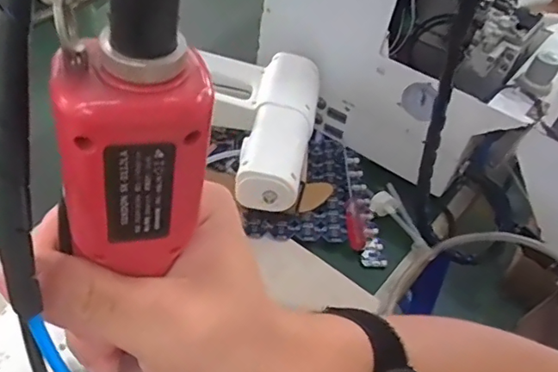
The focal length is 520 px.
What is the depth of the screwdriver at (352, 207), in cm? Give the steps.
Edges: (349, 151), (352, 249)
Actual size across the view: about 11.8 cm
Apparent size = sqrt((352 - 349)^2 + (249 - 151)^2) = 98 px
Distance = focal length * actual size / apparent size = 520 * 11.8 / 98 = 62.6 cm
